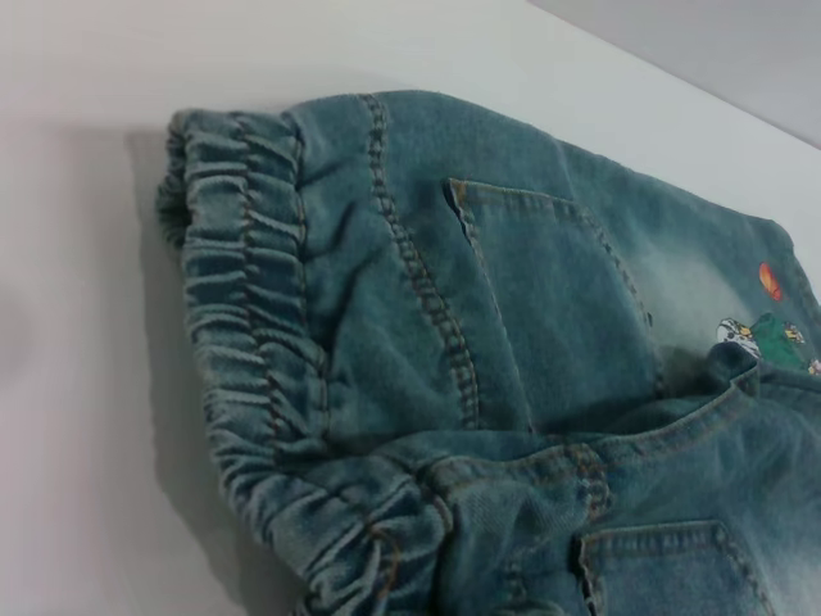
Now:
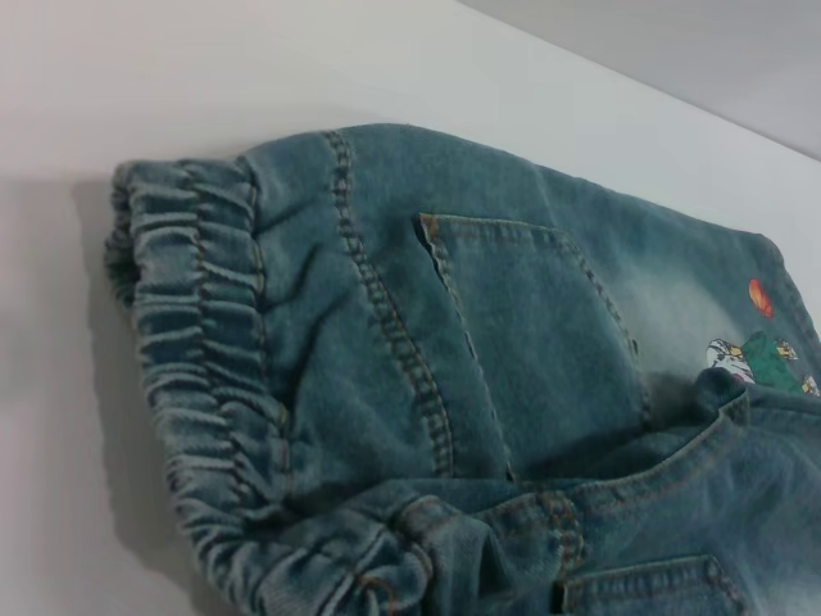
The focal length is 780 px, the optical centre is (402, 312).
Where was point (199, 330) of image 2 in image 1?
[243, 274]
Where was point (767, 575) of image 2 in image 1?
[772, 544]
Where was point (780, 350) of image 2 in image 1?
[788, 333]
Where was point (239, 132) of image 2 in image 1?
[278, 94]
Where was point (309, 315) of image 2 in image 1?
[346, 267]
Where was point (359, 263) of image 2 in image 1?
[391, 223]
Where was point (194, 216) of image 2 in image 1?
[244, 166]
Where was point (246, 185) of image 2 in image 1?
[292, 139]
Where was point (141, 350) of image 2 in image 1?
[188, 291]
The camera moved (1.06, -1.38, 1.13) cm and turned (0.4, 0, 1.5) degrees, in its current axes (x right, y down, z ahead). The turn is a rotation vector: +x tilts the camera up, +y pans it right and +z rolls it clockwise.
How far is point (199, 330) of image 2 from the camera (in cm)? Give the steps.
Match in image 1: (243, 274)
Lens distortion: small
Corrected for the turn = (243, 274) rotated by (-0.4, 0, -1.5) degrees = (242, 284)
Disparity in y = 284 - 330 = -46 px
Pixels from centre = 284 - 312 = -28 px
Depth = (focal length × move down - pixels from centre × move ahead) / disparity = (780 × (-1.38) - (-28) × 1.13) / (-46) = (-1076.4 - (-31.64)) / (-46) = -1044.76 / (-46) = 22.7 cm
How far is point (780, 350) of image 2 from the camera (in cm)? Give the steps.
Match in image 1: (788, 333)
Lens distortion: small
Corrected for the turn = (788, 333) rotated by (-0.4, 0, -1.5) degrees = (789, 328)
Disparity in y = 328 - 350 = -22 px
Pixels from centre = 328 - 312 = 16 px
Depth = (focal length × move down - pixels from centre × move ahead) / disparity = (780 × (-1.38) - 16 × 1.13) / (-22) = (-1076.4 - 18.08) / (-22) = -1094.48 / (-22) = 49.7 cm
